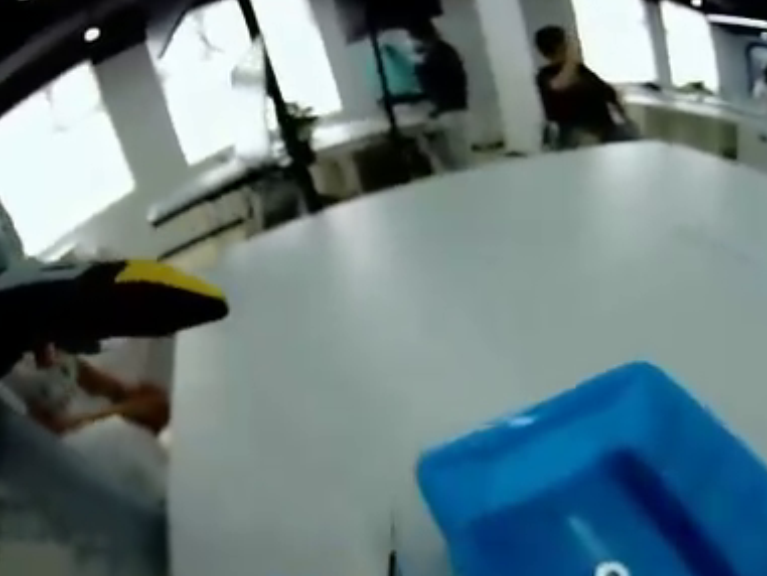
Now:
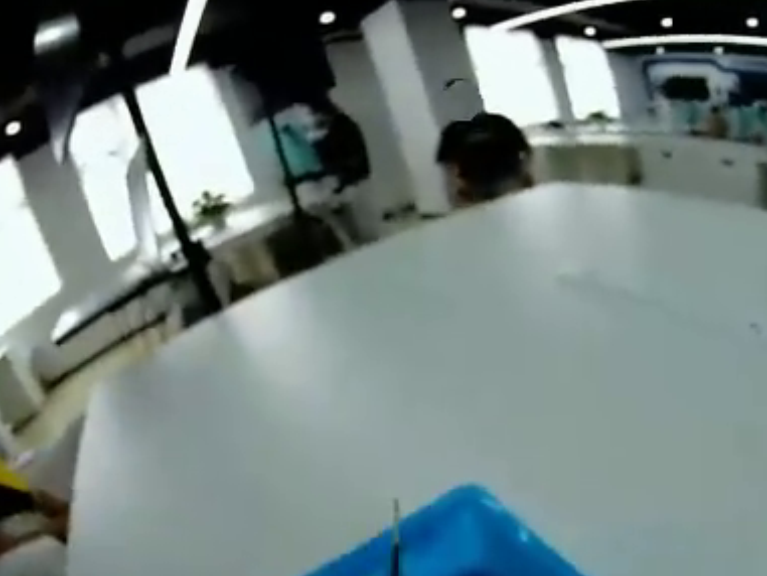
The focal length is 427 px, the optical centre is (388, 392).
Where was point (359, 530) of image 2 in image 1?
[502, 403]
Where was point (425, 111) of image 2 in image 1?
[523, 52]
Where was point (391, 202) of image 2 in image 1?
[481, 135]
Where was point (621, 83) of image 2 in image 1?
[722, 59]
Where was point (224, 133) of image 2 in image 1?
[317, 50]
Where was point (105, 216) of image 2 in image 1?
[185, 122]
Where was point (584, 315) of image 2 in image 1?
[694, 260]
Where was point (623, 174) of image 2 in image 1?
[718, 147]
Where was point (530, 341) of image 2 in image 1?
[647, 271]
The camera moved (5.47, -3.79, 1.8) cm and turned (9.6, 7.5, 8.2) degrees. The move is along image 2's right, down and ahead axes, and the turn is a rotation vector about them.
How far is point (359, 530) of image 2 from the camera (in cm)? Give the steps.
Match in image 1: (502, 403)
Lens distortion: small
With the camera's turn undone = (502, 403) rotated by (-9.6, -7.5, -8.2) degrees = (451, 462)
Parallax in x = 451 - 359 = 92 px
Pixels from centre = 451 - 388 = 63 px
Depth = (focal length * move right - pixels from centre * move ahead) / parallax = (427 * 5.47 - 63 * 1.8) / 92 = (2335.69 - 113.4) / 92 = 2222.29 / 92 = 24.2 cm
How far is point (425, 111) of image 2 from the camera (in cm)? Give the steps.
Match in image 1: (523, 52)
Lens distortion: too large to triangulate
Estimated depth ~ 301.1 cm
